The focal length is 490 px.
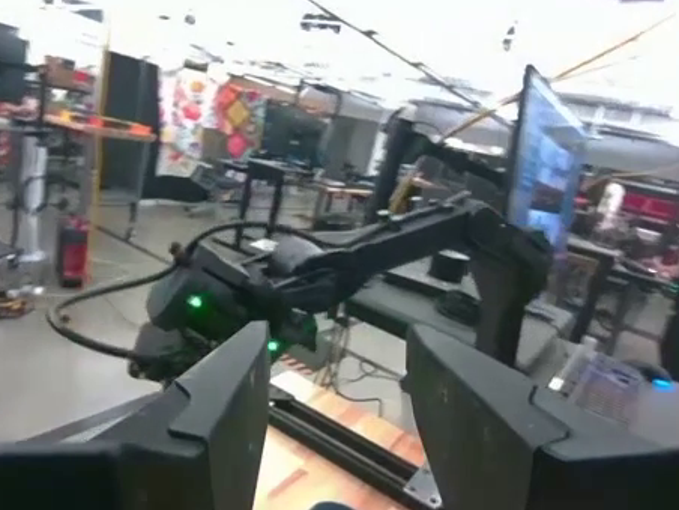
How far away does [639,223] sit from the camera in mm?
4443

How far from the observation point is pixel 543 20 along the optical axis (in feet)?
15.275

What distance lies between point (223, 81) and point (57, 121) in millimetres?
2219

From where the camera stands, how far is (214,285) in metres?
0.394

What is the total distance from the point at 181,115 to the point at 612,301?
457.2cm

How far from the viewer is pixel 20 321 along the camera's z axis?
2.565 metres

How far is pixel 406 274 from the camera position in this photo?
129.4cm

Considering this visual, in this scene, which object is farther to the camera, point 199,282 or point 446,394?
point 199,282

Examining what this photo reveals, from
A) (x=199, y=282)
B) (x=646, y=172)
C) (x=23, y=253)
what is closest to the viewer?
(x=199, y=282)

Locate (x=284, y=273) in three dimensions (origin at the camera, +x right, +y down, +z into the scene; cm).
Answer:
(-5.0, 1.6, 43.1)

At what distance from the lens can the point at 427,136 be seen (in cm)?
112.3

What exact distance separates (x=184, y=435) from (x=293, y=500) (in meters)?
0.662

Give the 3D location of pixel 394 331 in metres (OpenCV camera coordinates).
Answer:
(0.115, 0.165, 1.063)

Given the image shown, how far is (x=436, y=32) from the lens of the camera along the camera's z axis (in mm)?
5073

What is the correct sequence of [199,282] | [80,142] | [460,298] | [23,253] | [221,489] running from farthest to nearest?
[80,142] > [23,253] > [460,298] > [199,282] > [221,489]

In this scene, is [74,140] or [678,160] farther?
[678,160]

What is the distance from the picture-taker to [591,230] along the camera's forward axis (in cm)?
433.8

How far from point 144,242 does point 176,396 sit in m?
4.812

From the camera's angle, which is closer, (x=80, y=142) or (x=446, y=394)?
(x=446, y=394)

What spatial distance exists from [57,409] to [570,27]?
4.982 m

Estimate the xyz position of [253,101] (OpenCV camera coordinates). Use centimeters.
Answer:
(-99.3, -174.1, 547.2)

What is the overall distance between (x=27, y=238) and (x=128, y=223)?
1.486 m

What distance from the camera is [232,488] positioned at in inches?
2.66
